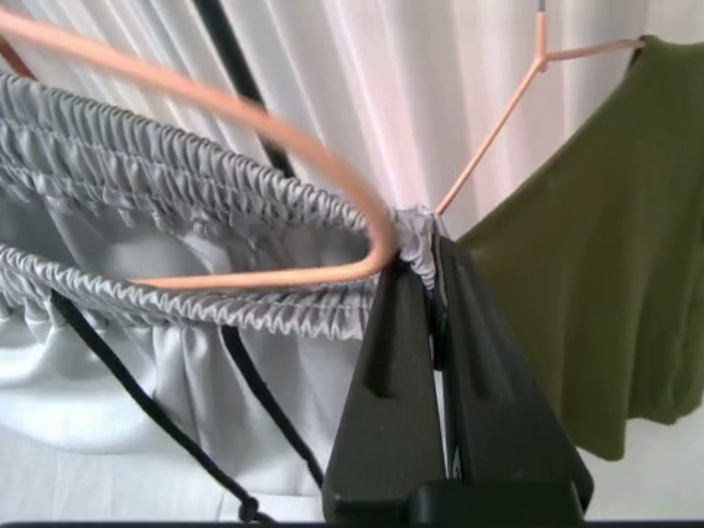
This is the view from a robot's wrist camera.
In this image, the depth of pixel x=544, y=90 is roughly 1.01 m.
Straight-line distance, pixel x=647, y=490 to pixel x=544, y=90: 0.90 m.
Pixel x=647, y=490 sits 0.98 m from the camera.
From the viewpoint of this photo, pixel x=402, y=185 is 1.53 m away.
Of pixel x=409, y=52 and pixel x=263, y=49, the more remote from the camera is pixel x=263, y=49.
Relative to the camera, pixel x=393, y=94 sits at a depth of 1.27 m.
